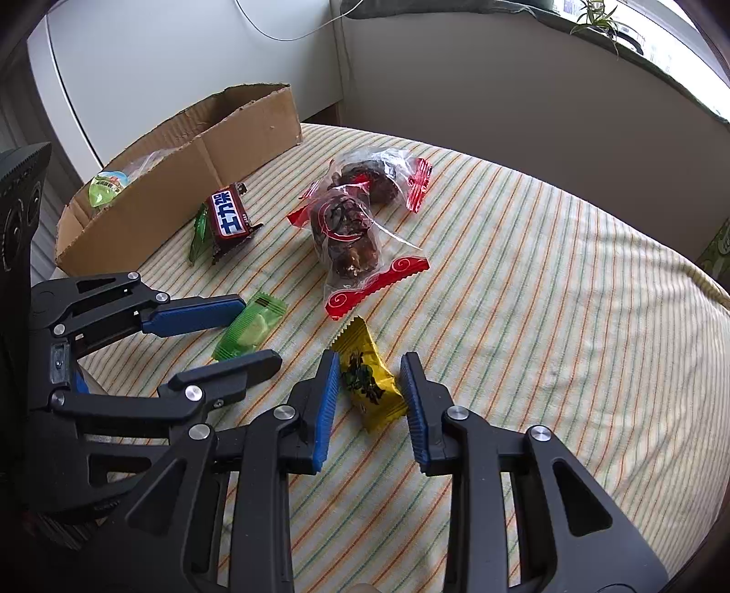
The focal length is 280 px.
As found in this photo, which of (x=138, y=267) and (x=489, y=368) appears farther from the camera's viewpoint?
(x=138, y=267)

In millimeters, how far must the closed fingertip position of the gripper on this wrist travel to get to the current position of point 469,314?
58

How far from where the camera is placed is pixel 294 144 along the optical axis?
0.25m

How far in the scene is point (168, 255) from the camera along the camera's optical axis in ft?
0.61

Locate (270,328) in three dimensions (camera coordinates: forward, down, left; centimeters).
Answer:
(14.4, 2.2, 5.2)

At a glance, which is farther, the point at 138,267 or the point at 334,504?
the point at 138,267

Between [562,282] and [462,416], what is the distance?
4.78 inches

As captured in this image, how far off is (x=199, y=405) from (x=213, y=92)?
0.54 metres

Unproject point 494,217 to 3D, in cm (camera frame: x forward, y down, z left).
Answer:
(17.6, -4.9, -8.8)

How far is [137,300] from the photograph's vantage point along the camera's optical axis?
0.11 metres

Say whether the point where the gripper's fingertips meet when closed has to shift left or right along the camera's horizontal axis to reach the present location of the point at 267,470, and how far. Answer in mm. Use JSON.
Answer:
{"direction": "left", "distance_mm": 25}

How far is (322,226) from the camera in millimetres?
145

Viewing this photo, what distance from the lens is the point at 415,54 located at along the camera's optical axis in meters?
0.47

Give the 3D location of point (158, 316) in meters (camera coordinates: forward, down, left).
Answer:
(0.111, 0.014, 0.103)

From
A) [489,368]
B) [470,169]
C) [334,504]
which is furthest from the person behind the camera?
[470,169]

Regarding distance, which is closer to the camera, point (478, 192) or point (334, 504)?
point (334, 504)

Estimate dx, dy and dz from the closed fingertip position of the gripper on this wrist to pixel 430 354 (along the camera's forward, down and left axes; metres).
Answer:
(0.001, -0.005, -0.030)

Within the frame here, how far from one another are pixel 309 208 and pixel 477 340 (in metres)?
0.12

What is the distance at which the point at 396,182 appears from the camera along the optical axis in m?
0.17

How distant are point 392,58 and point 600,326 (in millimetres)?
693

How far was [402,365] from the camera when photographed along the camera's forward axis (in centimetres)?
11.5

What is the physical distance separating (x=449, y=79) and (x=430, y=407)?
0.67 metres

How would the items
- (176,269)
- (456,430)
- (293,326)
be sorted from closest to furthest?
(456,430) < (293,326) < (176,269)

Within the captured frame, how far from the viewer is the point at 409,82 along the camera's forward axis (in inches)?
21.18

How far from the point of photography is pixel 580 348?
119 mm

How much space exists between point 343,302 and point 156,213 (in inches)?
6.63

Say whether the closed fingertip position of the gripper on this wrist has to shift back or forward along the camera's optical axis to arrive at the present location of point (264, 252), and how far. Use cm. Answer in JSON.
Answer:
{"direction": "forward", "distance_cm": 4.6}
